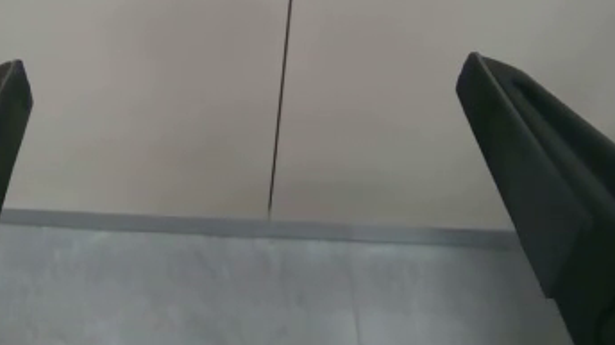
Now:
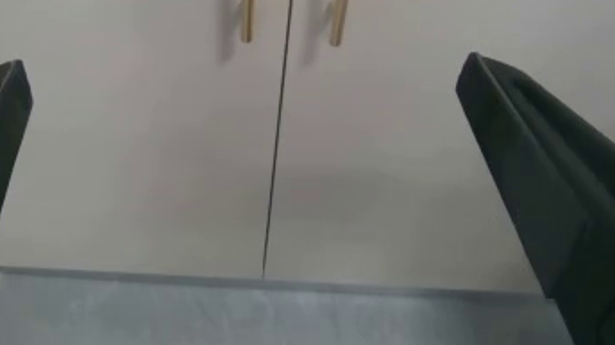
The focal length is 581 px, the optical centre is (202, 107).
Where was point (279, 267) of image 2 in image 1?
[287, 210]
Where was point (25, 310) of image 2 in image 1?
[5, 260]
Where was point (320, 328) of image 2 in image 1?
[333, 279]
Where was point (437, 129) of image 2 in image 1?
[475, 17]
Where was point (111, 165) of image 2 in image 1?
[96, 72]
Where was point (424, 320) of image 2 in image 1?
[448, 272]
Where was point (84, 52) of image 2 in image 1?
out of view
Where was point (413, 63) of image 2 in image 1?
out of view
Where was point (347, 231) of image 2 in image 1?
[366, 157]
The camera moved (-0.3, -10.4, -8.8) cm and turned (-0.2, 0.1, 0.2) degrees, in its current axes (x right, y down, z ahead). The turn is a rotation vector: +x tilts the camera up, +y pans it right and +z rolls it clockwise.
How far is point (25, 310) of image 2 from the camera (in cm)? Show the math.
Match in image 1: (5, 260)
Lens distortion: small
With the camera's turn undone = (5, 260) rotated by (0.2, -0.1, -0.2) degrees = (5, 259)
Shift in y = 259 - 310 = -51 px
Pixels from centre = 259 - 107 = 152 px
Depth = (focal length · move down - pixels from centre · move ahead) / shift = (581 · (-10.4) - 152 · (-8.8)) / (-51) = (-6042.4 - (-1337.6)) / (-51) = -4704.8 / (-51) = 92.3 cm
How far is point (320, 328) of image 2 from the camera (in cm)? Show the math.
Match in image 1: (333, 279)
Lens distortion: small
With the camera's turn undone = (333, 279) rotated by (0.2, -0.1, -0.2) degrees = (332, 276)
Shift in y = 276 - 328 = -52 px
Pixels from centre = 276 - 107 = 169 px
Depth = (focal length · move down - pixels from centre · move ahead) / shift = (581 · (-10.4) - 169 · (-8.8)) / (-52) = (-6042.4 - (-1487.2)) / (-52) = -4555.2 / (-52) = 87.6 cm
